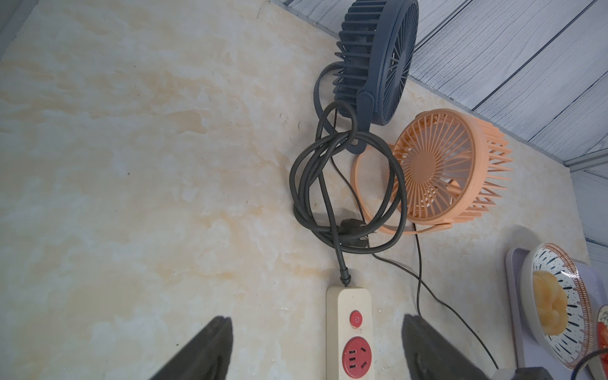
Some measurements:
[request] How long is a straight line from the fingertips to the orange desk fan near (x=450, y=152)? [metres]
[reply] About 0.225 m straight-line.
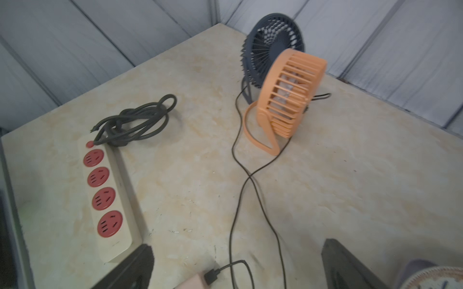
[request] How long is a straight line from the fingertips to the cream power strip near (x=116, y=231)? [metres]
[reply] About 0.235 m straight-line.
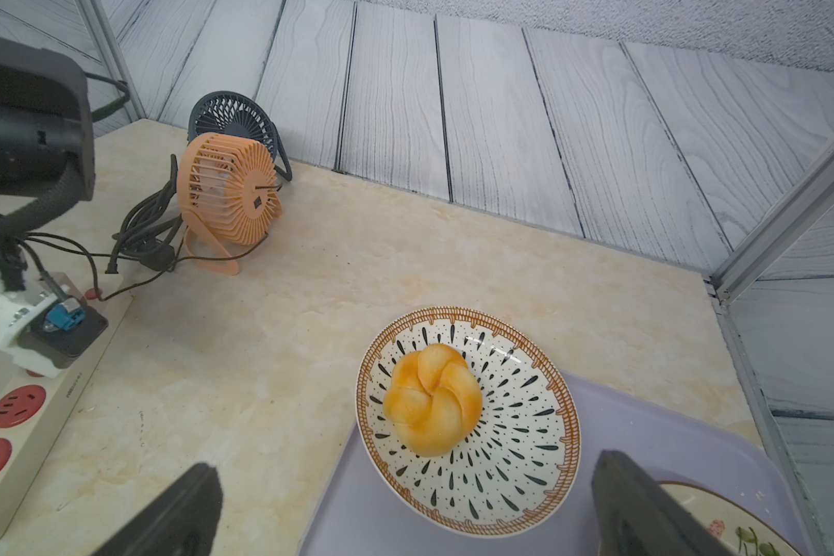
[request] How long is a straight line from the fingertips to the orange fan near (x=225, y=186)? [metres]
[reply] About 0.388 m straight-line.
